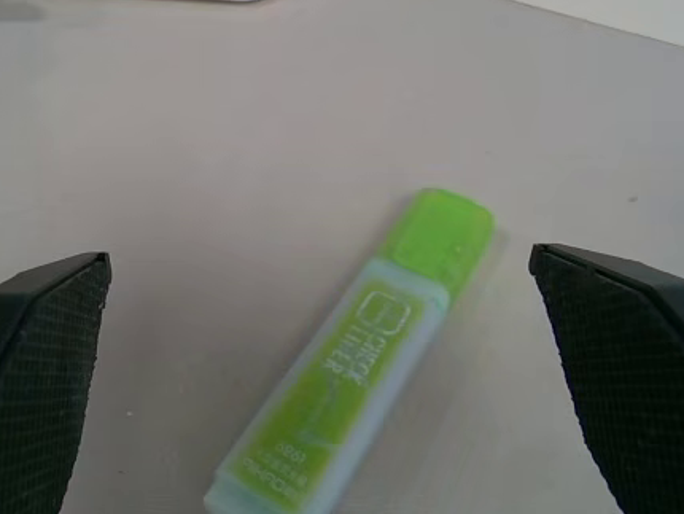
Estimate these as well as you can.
Report the depth value at the highlighter @ 353,366.
Answer:
157 mm
Which one is closer to the lens, the spot at 560,257 or the spot at 646,398, in this image?
Answer:
the spot at 646,398
depth of the spot at 225,473
Answer:
140 mm
Say how far the highlighter @ 353,366 is from the spot at 646,398.
Answer:
86 mm
Compute the norm of the vector from the spot at 225,473 to the spot at 560,257.
Answer:
86 mm
